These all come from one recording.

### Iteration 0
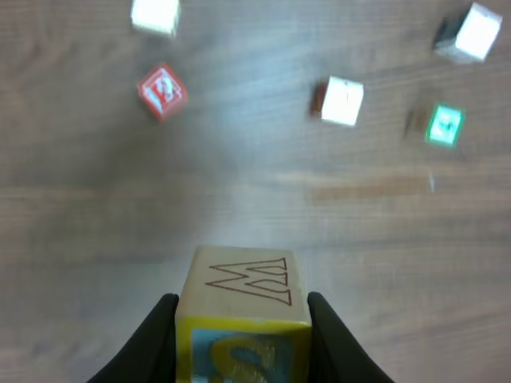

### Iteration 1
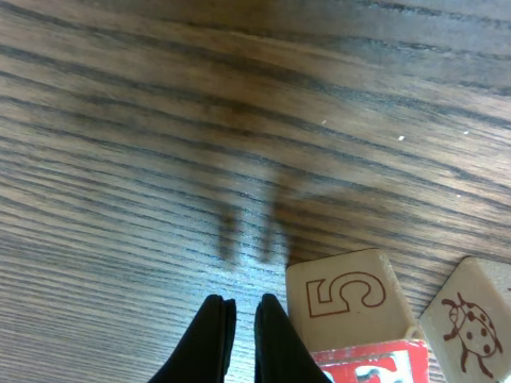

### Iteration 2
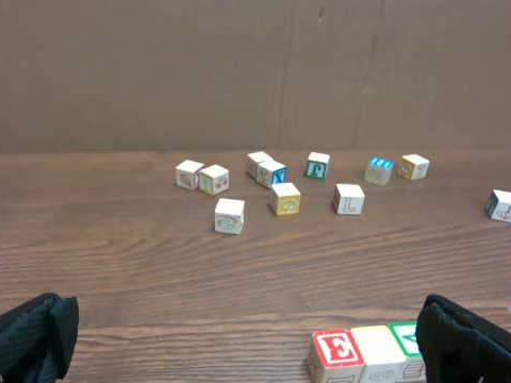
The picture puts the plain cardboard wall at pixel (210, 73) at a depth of 56.1 cm.
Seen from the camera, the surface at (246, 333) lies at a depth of 28.7 cm.
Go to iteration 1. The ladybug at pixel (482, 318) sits 9.1 cm from the camera.
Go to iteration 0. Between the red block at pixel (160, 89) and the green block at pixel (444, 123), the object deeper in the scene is the green block.
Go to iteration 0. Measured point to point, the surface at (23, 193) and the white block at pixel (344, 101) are 29.1 cm apart.
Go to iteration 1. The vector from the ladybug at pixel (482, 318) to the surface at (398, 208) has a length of 3.4 cm.
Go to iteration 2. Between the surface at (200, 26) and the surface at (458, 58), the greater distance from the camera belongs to the surface at (458, 58).
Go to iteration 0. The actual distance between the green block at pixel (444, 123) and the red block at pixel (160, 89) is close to 24.0 cm.
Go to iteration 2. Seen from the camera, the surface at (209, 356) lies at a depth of 26.7 cm.
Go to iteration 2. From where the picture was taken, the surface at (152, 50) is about 53.1 cm away.
